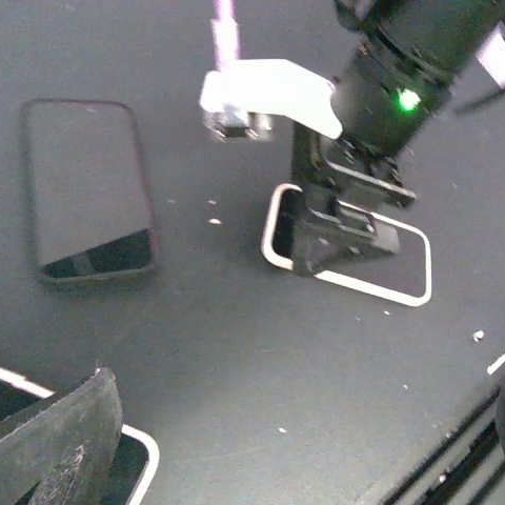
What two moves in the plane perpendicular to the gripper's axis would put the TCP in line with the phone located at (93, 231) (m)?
left: 0.15 m / down: 0.03 m
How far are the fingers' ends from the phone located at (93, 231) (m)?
about 0.23 m
